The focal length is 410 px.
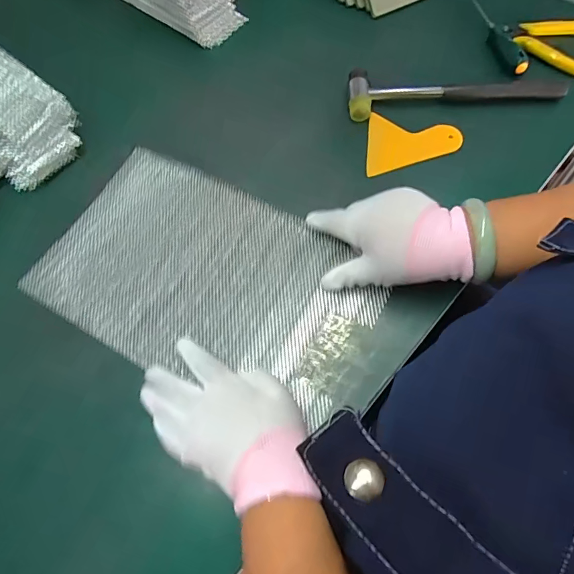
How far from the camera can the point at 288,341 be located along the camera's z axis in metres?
0.39

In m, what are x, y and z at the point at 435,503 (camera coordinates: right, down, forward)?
(0.053, 0.077, 0.145)

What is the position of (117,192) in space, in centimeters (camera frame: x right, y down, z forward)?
(-18.9, -10.5, 45.7)

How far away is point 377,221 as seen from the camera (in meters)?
0.36

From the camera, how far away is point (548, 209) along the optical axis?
12.83 inches

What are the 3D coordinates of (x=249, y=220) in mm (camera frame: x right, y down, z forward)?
(-39, -69, 427)

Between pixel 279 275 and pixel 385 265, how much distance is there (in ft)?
0.35

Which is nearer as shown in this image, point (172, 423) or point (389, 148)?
point (172, 423)

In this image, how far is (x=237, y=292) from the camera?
40.7cm

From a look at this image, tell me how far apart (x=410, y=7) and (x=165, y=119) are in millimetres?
341

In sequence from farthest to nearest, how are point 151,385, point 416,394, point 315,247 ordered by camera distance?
1. point 315,247
2. point 151,385
3. point 416,394

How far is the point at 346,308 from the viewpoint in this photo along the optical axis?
0.40 meters

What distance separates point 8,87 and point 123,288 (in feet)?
0.83

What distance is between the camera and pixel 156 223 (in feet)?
1.44

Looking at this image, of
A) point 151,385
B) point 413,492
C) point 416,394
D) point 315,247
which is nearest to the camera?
point 413,492

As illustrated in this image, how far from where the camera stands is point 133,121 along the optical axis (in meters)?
0.54

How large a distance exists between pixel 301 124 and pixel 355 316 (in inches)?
9.89

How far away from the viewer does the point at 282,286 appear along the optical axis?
0.41 m

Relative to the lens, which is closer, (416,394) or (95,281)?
(416,394)

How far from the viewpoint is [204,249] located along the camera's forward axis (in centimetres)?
42.5

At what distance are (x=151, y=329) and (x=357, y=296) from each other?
0.20 meters

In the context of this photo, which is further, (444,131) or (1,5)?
(1,5)

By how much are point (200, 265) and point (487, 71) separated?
1.330 feet
